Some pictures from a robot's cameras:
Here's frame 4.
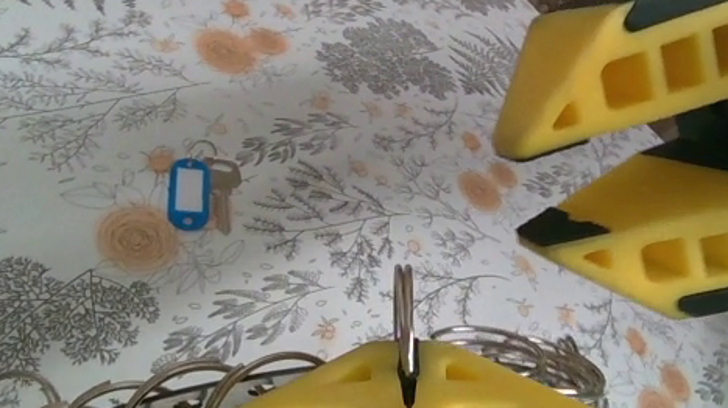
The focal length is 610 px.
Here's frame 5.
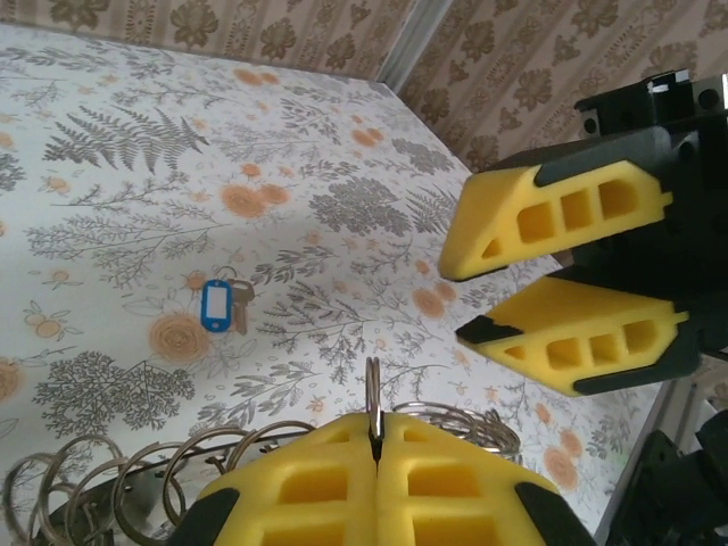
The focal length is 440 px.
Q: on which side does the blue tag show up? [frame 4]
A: Left.
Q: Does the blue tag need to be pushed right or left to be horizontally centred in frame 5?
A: Right.
